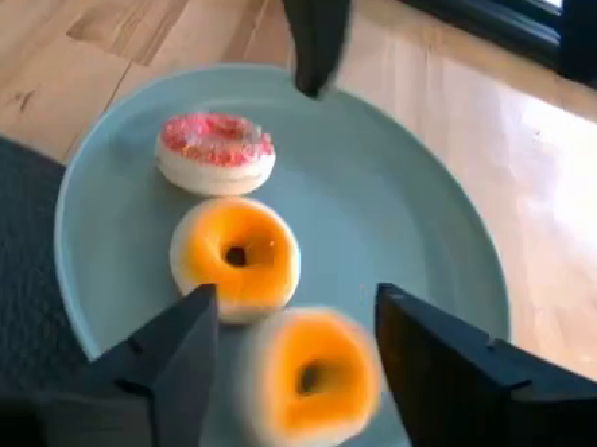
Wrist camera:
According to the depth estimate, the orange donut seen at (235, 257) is 6.3 in from the camera.
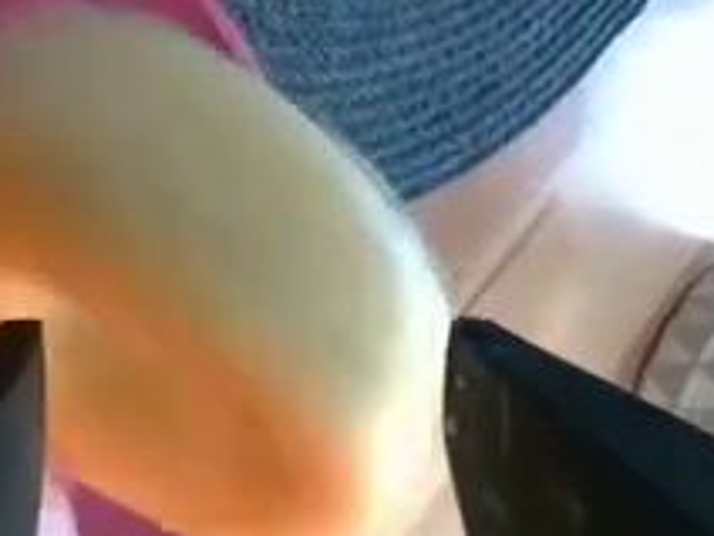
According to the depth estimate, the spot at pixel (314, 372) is 4.8 in from the camera.
